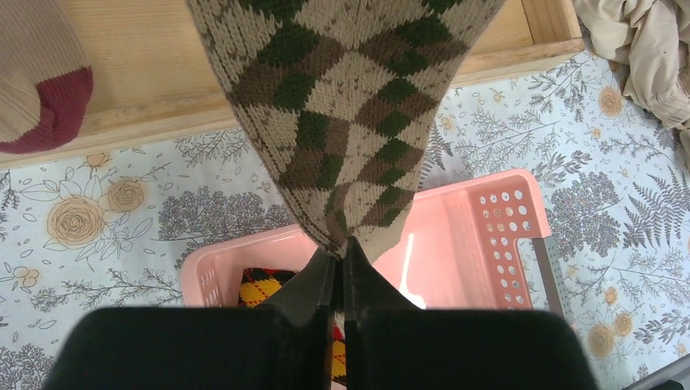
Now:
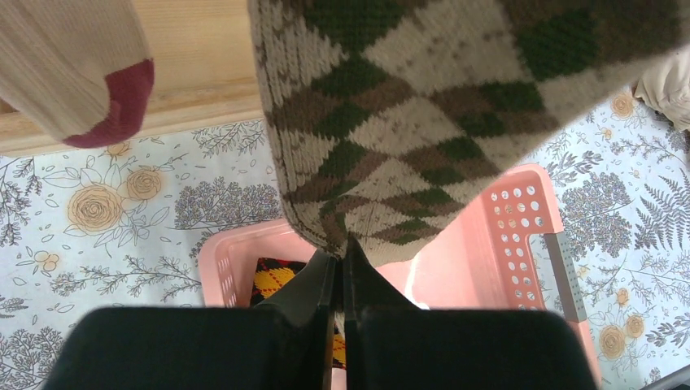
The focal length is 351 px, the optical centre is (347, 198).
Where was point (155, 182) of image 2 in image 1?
[138, 193]
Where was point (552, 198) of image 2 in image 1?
[540, 203]
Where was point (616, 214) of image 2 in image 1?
[604, 213]
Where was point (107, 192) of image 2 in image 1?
[88, 205]
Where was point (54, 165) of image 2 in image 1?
[31, 178]
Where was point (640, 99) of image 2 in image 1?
[629, 97]
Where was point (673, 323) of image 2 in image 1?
[660, 320]
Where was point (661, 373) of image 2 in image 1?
[648, 369]
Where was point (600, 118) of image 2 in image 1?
[589, 117]
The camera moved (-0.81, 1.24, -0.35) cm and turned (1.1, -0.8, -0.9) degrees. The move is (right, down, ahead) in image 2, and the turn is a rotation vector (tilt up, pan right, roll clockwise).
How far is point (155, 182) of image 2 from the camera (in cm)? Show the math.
In image 1: (138, 193)
Lens distortion: small
Without the rotation = (138, 193) rotated by (-1.1, 0.8, 0.9) degrees = (145, 197)
Disparity in y = 197 - 182 = 15 px
Pixels from centre = 197 - 198 = -1 px
Depth = (focal length × move down - pixels from centre × move ahead) / disparity = (351 × 1.24 - (-1) × (-0.35)) / 15 = (435.24 - 0.35) / 15 = 434.89 / 15 = 29.0 cm
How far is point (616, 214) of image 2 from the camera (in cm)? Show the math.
In image 1: (604, 213)
Lens distortion: small
Without the rotation = (604, 213) rotated by (-1.1, 0.8, 0.9) degrees = (612, 224)
Disparity in y = 224 - 214 = 10 px
Pixels from centre = 224 - 198 = 26 px
Depth = (focal length × move down - pixels from centre × move ahead) / disparity = (351 × 1.24 - 26 × (-0.35)) / 10 = (435.24 - (-9.1)) / 10 = 444.34 / 10 = 44.4 cm
